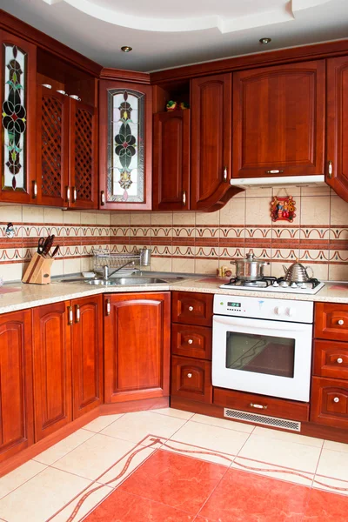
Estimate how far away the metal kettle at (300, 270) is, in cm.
289.3
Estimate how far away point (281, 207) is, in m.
3.211
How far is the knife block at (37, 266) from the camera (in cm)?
294.3
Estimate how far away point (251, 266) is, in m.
2.938
